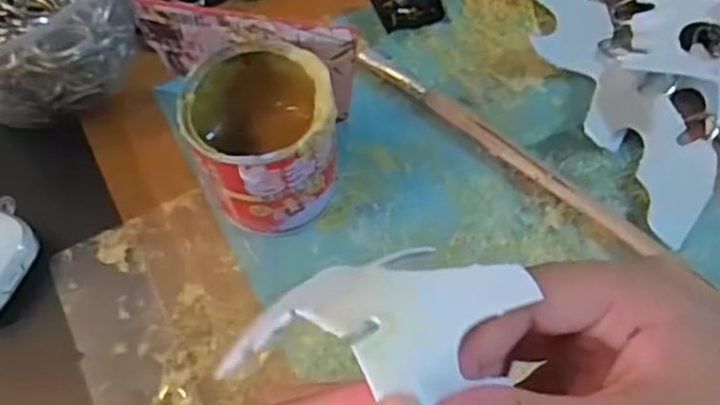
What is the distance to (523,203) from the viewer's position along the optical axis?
13.75 inches

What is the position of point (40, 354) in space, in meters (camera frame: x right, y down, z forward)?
(-0.148, 0.070, 0.331)

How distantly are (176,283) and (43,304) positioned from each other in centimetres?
6.4

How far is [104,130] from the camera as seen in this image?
1.262 feet

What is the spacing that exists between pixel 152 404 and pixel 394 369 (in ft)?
0.585

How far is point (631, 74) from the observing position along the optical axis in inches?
14.42

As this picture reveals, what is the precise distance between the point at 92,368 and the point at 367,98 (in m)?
0.190

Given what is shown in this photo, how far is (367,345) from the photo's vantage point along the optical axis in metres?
0.177

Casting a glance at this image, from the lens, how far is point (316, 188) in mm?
324

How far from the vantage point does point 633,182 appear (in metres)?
0.353

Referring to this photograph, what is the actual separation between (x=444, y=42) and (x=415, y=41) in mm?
17

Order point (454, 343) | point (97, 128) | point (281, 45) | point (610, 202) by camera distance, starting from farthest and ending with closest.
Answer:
point (97, 128)
point (610, 202)
point (281, 45)
point (454, 343)

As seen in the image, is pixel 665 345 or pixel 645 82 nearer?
pixel 665 345

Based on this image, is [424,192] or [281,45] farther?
[424,192]

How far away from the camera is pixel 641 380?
0.185 m

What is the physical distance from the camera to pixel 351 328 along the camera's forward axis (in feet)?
0.601

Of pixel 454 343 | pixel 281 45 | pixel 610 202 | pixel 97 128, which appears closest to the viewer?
pixel 454 343

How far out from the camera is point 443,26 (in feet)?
1.329

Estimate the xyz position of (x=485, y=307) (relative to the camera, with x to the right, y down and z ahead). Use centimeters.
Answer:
(3.3, 2.7, 18.5)

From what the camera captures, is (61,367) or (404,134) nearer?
(61,367)

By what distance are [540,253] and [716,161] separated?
0.339 ft

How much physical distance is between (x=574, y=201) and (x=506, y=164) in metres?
0.039

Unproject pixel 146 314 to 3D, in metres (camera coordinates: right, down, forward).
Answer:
(-0.100, 0.053, 0.335)
